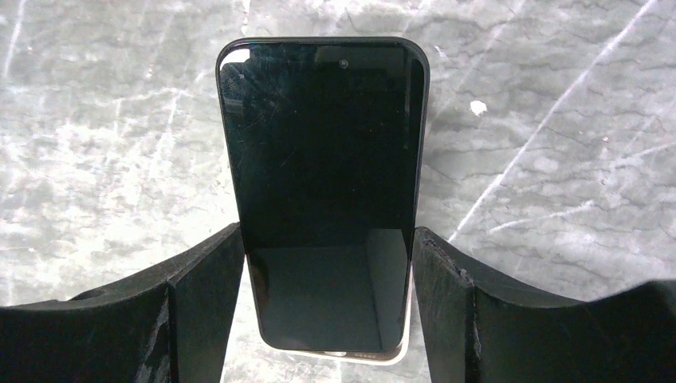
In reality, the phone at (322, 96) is 0.070 metres wide.
